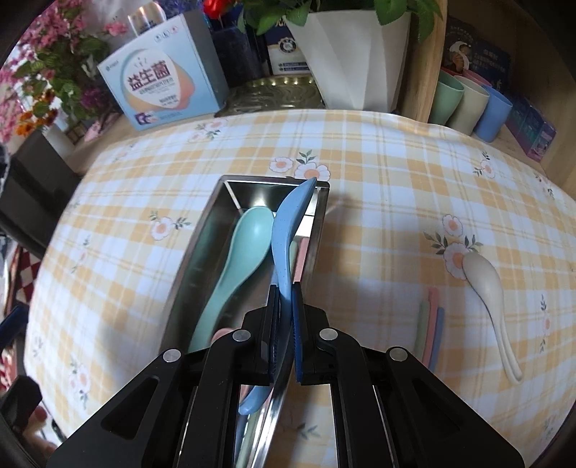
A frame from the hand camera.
The surface at <167, 246> or the surface at <359, 262>: which one is farther away from the camera? Answer: surface at <167, 246>
Estimate how far from the lens the surface at <319, 171> is. (in millimeters) Answer: 229
distance from camera to the surface at <243, 134>? (in millimeters) Answer: 285
How distant is the surface at <359, 262> from the surface at <243, 134>? (in millimeters) Answer: 233
Which has the lower depth value, the surface at <386, 375> or the surface at <252, 403>? Answer: surface at <386, 375>
